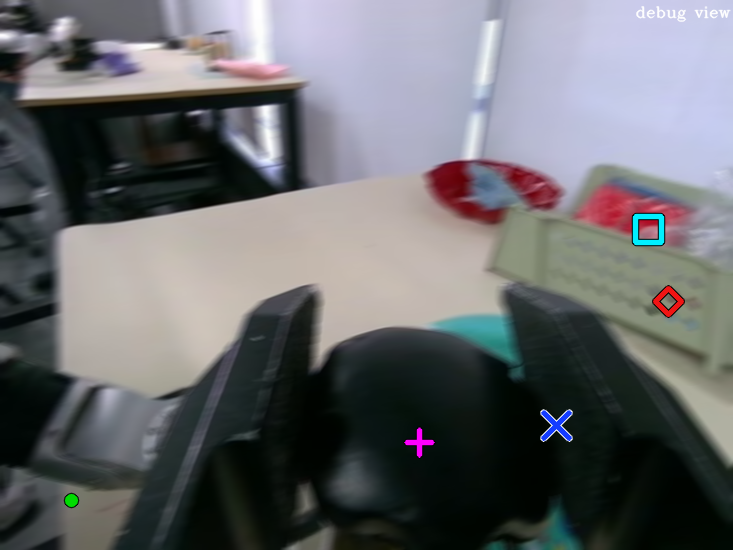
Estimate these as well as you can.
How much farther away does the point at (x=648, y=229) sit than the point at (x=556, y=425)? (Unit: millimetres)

437 millimeters

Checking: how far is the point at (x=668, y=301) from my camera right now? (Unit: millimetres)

466 millimeters

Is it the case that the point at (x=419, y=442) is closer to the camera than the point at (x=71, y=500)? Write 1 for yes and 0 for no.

1

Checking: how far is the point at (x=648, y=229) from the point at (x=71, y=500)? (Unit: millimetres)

617 millimeters

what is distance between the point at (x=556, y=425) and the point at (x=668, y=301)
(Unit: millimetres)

487 millimeters

